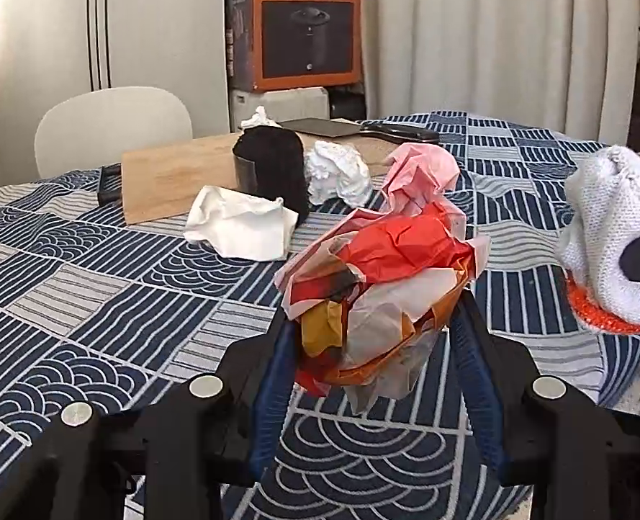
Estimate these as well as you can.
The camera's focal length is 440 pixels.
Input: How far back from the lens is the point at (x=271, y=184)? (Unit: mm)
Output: 327 mm.
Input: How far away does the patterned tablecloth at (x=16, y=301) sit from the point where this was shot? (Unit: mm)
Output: 256 mm.
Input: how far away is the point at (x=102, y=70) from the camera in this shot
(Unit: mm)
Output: 1269 mm.
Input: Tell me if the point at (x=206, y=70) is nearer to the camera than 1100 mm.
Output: No.
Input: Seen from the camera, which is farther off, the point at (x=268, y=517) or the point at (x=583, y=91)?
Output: The point at (x=583, y=91).
